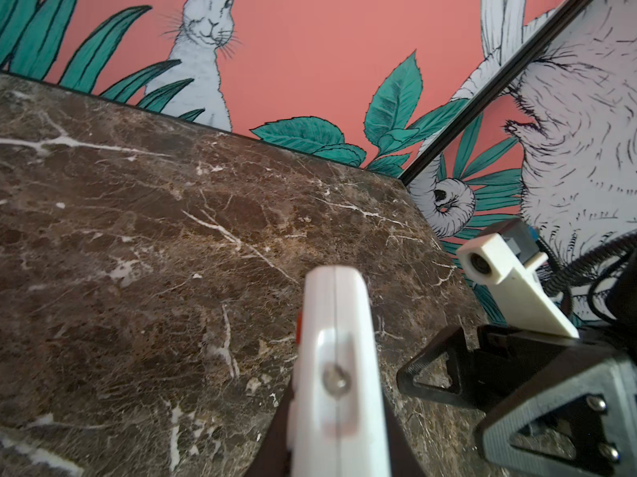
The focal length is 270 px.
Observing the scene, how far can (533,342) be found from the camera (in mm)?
177

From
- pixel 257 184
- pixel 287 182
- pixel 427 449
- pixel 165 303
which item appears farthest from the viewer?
pixel 287 182

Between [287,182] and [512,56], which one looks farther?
[512,56]

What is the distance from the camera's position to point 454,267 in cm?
69.0

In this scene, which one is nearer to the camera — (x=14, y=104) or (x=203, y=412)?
(x=203, y=412)

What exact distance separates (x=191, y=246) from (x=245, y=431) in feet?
0.61

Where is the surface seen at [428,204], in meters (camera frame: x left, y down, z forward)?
(-0.354, -0.105, 0.840)

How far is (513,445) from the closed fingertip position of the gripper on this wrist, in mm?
117

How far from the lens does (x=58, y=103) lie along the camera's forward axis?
326 mm

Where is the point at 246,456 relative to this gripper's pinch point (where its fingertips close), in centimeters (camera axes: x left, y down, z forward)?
(6.5, 12.6, 14.3)

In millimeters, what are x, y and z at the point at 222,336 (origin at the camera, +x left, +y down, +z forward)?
(97, 93, 281)

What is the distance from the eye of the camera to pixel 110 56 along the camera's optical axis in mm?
362

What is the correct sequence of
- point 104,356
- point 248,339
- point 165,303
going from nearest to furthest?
1. point 104,356
2. point 165,303
3. point 248,339

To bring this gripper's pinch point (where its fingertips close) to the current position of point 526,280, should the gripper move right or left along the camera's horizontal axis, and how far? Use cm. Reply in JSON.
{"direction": "right", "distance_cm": 14.2}

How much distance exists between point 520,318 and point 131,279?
0.34 metres

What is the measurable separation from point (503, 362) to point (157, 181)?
1.318 ft

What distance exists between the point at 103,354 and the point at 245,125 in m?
0.42

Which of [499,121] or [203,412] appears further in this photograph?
[499,121]

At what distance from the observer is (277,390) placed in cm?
28.2

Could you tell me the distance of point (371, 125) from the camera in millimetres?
653

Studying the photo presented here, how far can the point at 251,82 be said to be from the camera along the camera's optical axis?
0.46 meters

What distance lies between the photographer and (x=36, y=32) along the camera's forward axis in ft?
1.05

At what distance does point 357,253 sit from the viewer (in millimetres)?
486

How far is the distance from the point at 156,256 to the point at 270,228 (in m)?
0.15

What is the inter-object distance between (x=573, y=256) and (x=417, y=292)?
1.269 ft

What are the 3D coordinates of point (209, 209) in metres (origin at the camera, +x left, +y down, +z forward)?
(0.143, -0.037, 0.361)

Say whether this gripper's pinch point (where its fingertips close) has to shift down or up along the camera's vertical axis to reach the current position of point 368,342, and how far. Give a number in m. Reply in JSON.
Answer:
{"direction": "up", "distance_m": 0.026}
